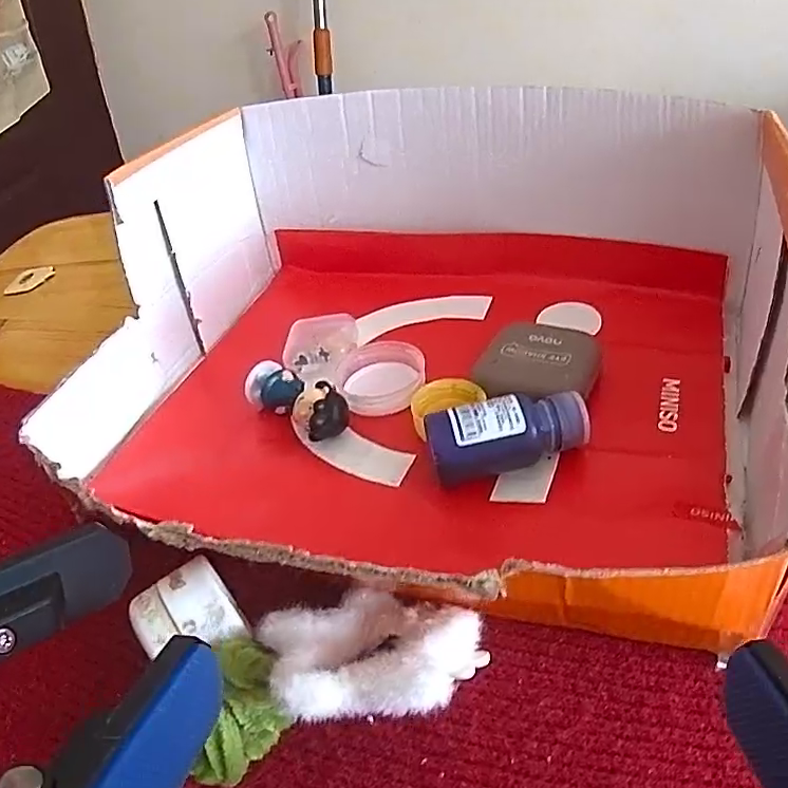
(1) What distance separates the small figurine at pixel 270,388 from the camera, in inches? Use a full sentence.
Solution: The small figurine at pixel 270,388 lies at roughly 11 in from the camera.
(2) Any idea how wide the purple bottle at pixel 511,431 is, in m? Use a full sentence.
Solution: The true width of the purple bottle at pixel 511,431 is 0.03 m.
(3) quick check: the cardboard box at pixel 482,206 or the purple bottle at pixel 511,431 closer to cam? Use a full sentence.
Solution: Comparing the cardboard box at pixel 482,206 with the purple bottle at pixel 511,431, the nearer to the camera is the purple bottle.
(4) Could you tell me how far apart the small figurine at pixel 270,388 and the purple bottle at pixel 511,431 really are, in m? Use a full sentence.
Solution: The 3D distance between the small figurine at pixel 270,388 and the purple bottle at pixel 511,431 comes to 0.11 m.
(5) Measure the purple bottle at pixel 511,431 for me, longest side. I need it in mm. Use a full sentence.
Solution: The estimate for the length of the purple bottle at pixel 511,431 is 59 mm.
